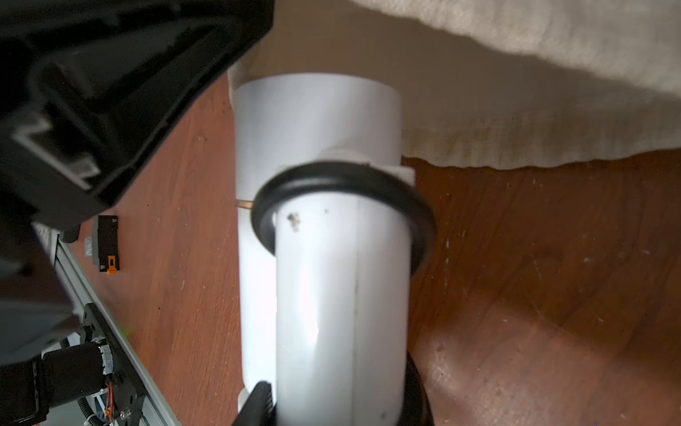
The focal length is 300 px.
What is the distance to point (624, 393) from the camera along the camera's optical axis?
113 mm

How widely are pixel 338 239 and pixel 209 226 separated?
0.241 metres

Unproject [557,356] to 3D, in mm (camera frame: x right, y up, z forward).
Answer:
(91, -57, 125)

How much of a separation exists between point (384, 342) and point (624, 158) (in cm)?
12.1

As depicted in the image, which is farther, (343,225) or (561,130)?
(561,130)

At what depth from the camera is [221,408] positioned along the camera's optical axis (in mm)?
259

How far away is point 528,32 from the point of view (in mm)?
65

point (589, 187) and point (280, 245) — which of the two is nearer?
point (280, 245)

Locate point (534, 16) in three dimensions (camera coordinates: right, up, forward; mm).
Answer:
(40, 38, 65)

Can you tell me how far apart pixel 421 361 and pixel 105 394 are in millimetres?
436

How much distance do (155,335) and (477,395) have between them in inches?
13.11

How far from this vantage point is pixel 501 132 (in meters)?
0.140

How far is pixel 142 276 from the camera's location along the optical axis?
34.3cm

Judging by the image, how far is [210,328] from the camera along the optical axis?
0.884ft

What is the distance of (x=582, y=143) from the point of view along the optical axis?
0.124m

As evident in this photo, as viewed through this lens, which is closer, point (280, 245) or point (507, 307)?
point (280, 245)

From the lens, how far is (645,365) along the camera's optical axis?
11.1cm
